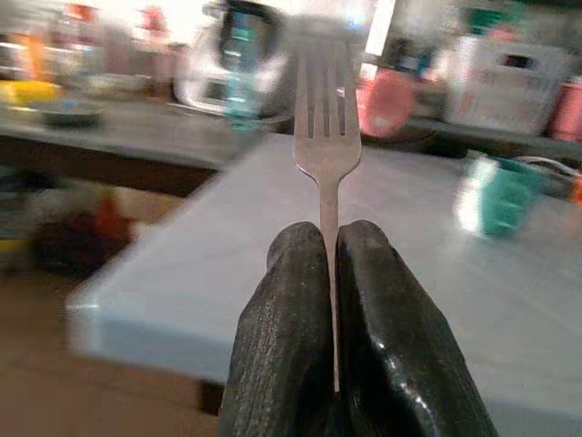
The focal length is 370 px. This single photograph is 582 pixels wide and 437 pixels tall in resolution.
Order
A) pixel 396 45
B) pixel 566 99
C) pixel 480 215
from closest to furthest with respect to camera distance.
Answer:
pixel 480 215, pixel 566 99, pixel 396 45

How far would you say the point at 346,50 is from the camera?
15.6 centimetres

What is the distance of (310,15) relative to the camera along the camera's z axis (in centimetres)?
116.2

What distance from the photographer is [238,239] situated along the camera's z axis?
0.391 meters

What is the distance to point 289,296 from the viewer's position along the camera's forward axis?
6.5 centimetres

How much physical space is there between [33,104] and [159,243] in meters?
0.692

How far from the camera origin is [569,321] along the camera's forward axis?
0.338m

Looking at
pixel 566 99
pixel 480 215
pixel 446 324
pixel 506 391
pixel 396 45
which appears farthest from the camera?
pixel 396 45

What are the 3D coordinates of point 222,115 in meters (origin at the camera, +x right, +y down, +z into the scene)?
(-0.189, -0.269, 1.023)

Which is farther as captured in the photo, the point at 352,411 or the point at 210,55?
the point at 210,55

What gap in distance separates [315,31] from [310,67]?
1154 mm

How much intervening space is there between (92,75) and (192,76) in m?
0.357

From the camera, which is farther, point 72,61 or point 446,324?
point 72,61

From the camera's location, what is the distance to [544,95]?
0.832m

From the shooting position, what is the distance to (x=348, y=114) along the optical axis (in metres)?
0.135

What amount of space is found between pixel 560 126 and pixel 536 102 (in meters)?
0.095

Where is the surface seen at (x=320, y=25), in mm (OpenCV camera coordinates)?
(97, -594, 1168)

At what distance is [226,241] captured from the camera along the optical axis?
1.257ft

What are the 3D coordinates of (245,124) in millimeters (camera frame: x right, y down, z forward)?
(-108, -214, 899)

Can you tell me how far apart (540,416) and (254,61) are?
0.823 m

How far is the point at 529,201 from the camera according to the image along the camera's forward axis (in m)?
0.441

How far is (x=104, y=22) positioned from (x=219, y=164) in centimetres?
81.4

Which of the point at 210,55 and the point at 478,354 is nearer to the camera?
the point at 478,354
